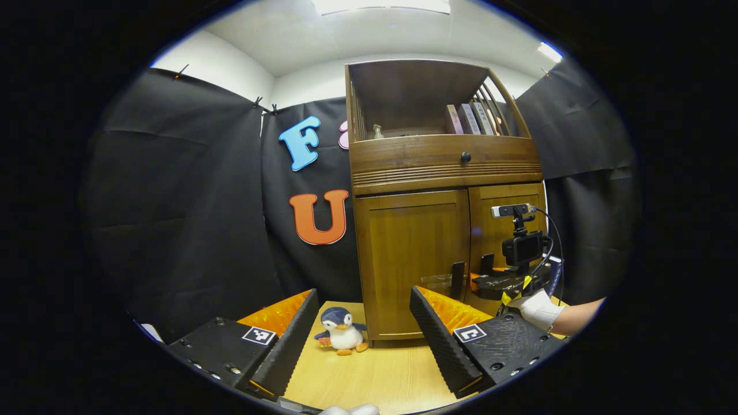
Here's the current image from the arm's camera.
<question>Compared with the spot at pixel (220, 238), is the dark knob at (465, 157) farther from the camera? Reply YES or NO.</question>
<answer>NO</answer>
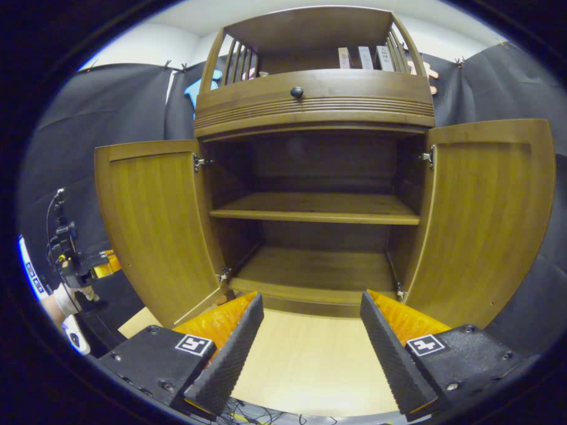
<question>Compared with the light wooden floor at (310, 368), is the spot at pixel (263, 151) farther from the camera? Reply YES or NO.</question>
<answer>YES</answer>
